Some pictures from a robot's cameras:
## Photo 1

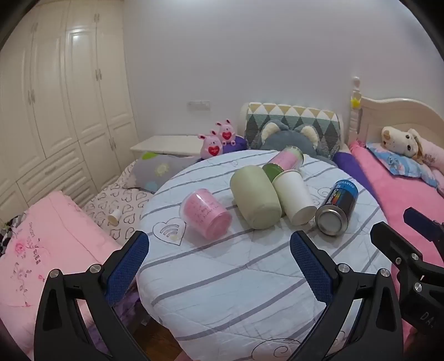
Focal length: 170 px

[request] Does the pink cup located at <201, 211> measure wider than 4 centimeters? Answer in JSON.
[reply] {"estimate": true}
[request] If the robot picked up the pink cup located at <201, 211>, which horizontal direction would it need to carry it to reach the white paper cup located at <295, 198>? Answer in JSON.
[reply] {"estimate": "right"}
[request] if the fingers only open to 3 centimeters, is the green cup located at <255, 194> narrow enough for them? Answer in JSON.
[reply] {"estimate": false}
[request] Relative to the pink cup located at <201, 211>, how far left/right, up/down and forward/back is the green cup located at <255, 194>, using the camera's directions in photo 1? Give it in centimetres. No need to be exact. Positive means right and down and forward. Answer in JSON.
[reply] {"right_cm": 8, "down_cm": -2, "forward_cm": 1}
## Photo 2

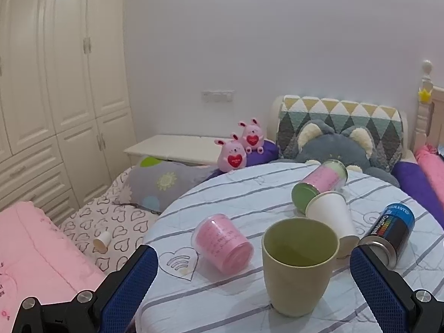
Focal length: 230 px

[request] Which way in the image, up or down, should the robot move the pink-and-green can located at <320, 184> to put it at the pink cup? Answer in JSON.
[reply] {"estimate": "down"}
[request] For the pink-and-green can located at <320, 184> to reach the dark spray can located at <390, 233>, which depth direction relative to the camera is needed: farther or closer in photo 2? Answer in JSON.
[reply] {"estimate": "closer"}
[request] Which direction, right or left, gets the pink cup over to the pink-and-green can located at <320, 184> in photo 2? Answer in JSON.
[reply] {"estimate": "right"}
